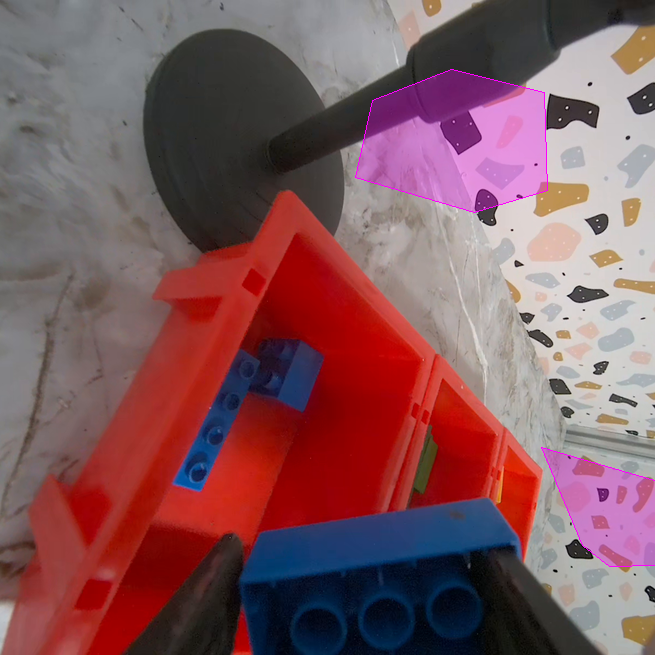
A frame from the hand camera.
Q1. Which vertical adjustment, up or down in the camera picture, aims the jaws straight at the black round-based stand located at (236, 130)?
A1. up

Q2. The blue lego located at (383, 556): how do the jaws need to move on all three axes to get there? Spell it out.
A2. seven millimetres right, fifteen millimetres up, ten millimetres back

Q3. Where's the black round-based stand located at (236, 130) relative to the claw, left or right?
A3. left

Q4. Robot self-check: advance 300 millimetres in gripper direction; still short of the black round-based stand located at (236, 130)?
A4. nope

